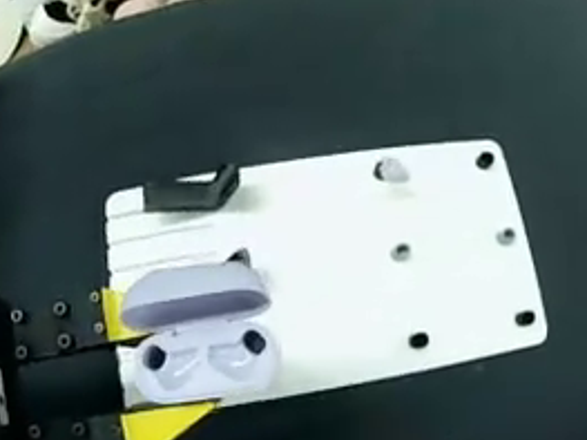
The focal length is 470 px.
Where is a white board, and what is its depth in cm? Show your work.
Position in the image: (369, 262)
Endpoints: (302, 162), (343, 384)
Apparent span = √((343 − 302)² + (384 − 162)²) = 226 px
True span ≈ 15.6 cm
Depth = focal length × true span ÷ apparent span = 470 × 15.6 ÷ 226 = 32.4 cm
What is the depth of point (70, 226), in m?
0.311
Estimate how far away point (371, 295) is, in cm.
31.3
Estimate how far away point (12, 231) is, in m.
0.307
